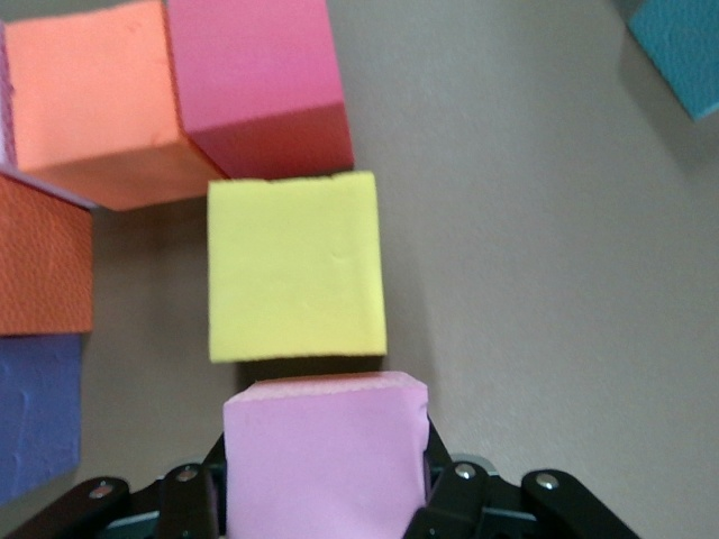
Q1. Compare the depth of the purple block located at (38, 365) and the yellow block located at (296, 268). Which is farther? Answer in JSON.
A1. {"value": "purple block"}

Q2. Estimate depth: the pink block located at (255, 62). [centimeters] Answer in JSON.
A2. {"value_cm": 15.7}

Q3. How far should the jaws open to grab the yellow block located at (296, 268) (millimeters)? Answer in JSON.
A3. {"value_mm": 59}

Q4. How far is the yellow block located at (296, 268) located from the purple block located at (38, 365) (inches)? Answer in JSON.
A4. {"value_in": 5.0}

